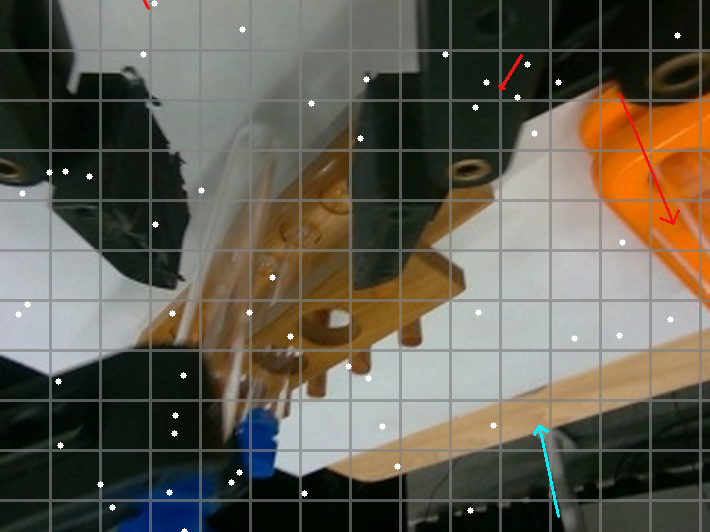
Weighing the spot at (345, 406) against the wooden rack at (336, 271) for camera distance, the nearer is the wooden rack at (336, 271).
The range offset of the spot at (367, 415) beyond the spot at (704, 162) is 24.3 centimeters.
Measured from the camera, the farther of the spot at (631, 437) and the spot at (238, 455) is the spot at (631, 437).
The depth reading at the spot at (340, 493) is 138.0 centimeters.
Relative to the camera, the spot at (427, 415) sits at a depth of 39.2 centimeters.
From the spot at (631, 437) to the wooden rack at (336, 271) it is 194.5 centimeters.
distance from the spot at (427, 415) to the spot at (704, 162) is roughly 28.6 centimeters
